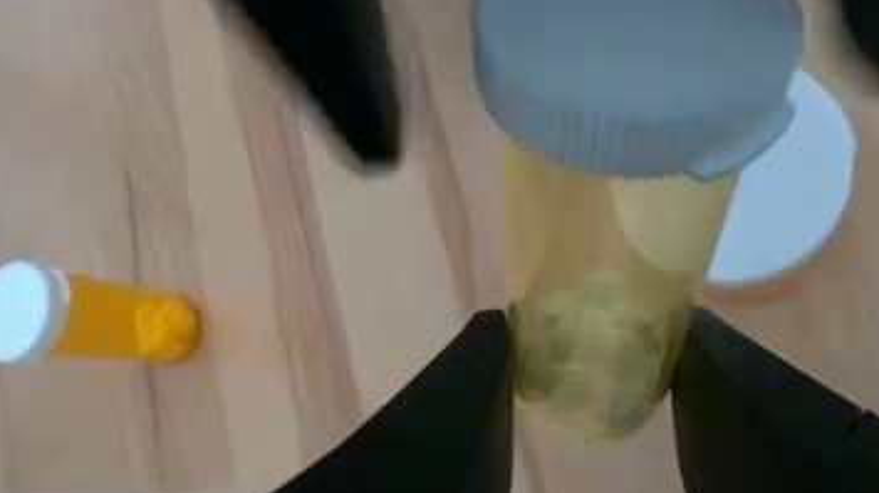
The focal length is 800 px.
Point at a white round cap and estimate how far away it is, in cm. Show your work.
Pixel: (23, 296)
Edge pixels: (21, 261), (21, 360)
Size in pixels = 360 − 261 = 99 px
Real size ≈ 2.6 cm
Distance = focal length × real size / size in pixels = 800 × 2.6 / 99 = 21.0 cm
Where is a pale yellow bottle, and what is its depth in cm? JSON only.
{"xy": [635, 16], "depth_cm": 6.2}
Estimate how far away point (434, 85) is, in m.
0.249
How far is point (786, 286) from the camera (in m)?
0.203
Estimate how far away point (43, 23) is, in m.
0.314
